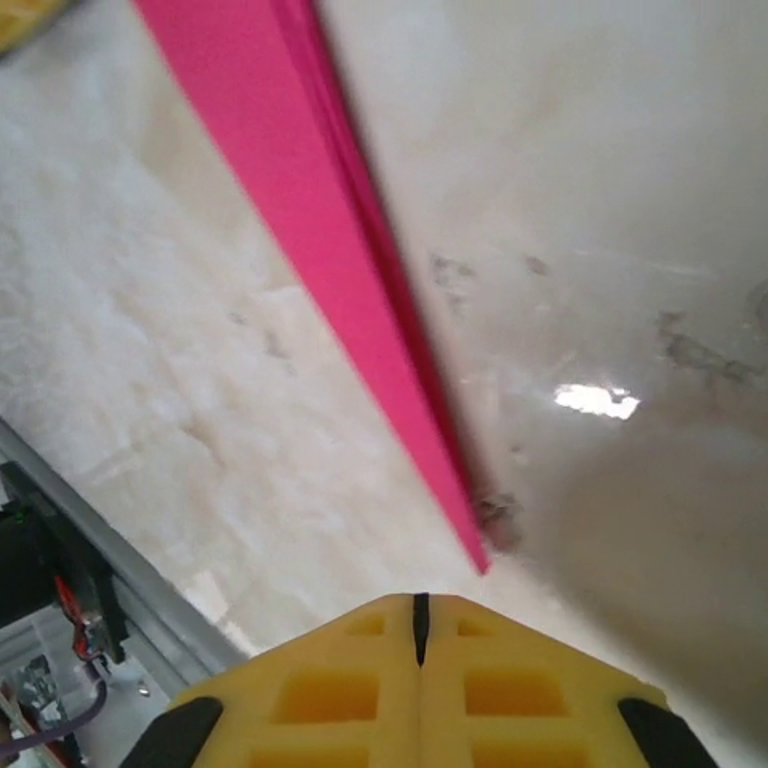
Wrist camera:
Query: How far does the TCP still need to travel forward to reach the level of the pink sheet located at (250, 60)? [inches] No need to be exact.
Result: Around 2 in forward.
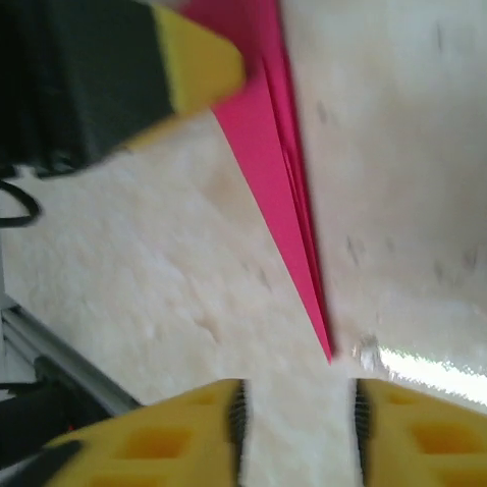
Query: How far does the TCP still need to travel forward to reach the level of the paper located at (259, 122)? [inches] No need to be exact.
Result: Around 5 in forward.
